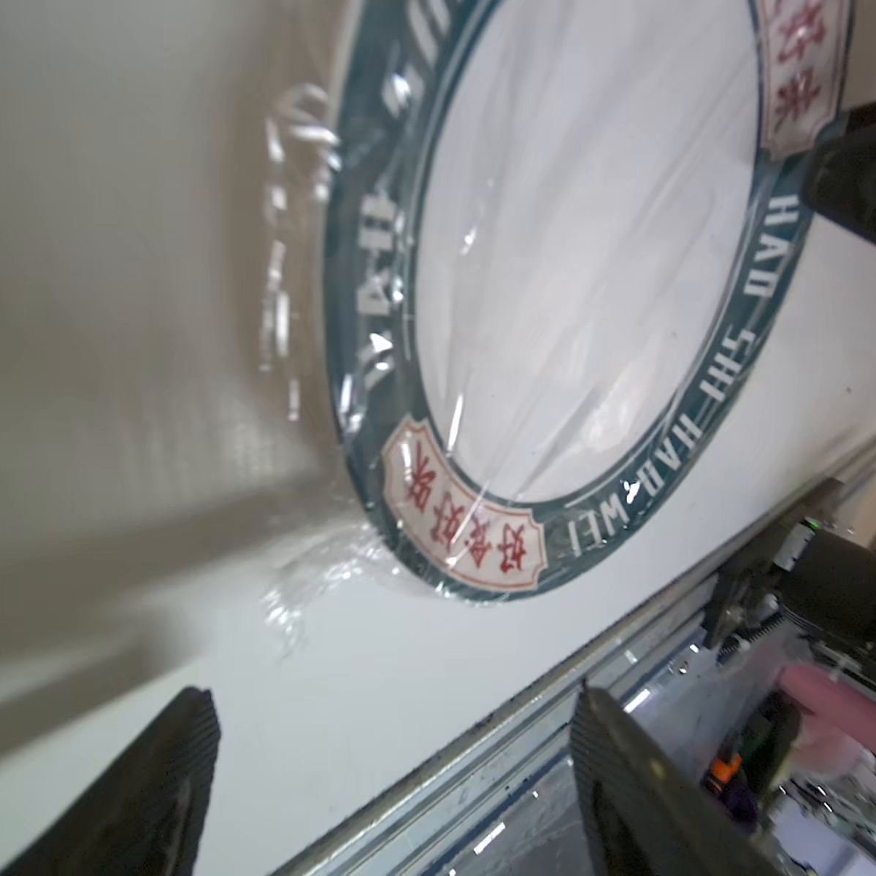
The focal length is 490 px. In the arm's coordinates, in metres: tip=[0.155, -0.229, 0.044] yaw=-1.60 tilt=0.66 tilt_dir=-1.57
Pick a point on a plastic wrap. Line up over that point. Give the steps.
Plastic wrap: pixel (536, 214)
Going straight down, the gripper lands at: (310, 604)
Error right in the image ~ 0.059 m
Error up in the image ~ 0.081 m
Image right, in the arm's axes = (cos(yaw), sin(yaw)) = (cos(-1.60), sin(-1.60)) = (-0.029, -1.000)
Image up, in the arm's axes = (-sin(yaw), cos(yaw)) = (1.000, -0.029)
Move = error right * image right + error up * image up = 0.059 * (-0.029, -1.000) + 0.081 * (1.000, -0.029) = (0.079, -0.061) m
Target = tip + move = (0.155, -0.229) + (0.079, -0.061) = (0.234, -0.290) m
Length of the move = sqrt(0.079**2 + (-0.061)**2) = 0.100 m
Lined up before the move (within 0.02 m)? 0.100 >= 0.02, so no
